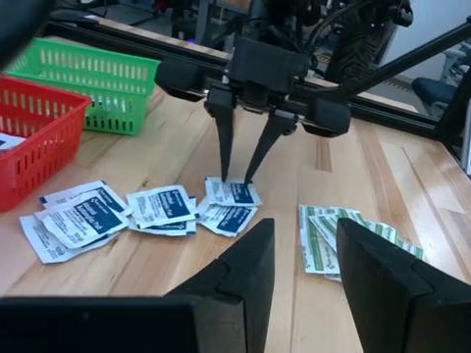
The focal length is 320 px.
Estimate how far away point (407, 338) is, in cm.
6.1
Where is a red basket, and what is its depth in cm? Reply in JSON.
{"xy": [18, 108], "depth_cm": 28.7}
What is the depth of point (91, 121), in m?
0.335
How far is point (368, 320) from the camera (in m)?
0.080
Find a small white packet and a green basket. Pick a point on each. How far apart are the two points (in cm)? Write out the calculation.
Small white packet: pixel (228, 194), depth ~ 30.7 cm
Green basket: pixel (105, 75), depth ~ 39.3 cm
Difference across the image ~ 22.1 cm
Depth difference = 39.3 - 30.7 = 8.6 cm
Distance = sqrt(difference across the image**2 + depth difference**2) = sqrt(22.1**2 + 8.6**2) = 23.7 cm
